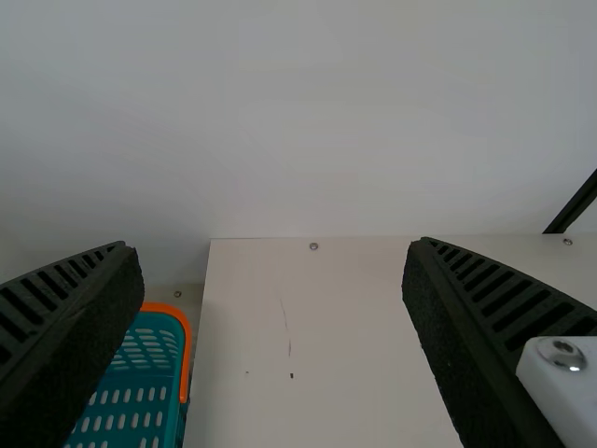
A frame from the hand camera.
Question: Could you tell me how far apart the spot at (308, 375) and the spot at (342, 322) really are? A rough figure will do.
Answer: 89 millimetres.

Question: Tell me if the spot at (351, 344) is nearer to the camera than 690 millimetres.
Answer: Yes.

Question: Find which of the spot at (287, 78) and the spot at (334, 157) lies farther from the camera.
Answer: The spot at (334, 157).

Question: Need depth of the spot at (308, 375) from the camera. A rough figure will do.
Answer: 468 millimetres.

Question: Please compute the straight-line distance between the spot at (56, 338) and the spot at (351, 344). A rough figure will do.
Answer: 465 millimetres.

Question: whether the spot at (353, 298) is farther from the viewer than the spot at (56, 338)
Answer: Yes.

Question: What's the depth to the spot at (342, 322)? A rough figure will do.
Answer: 518 millimetres.

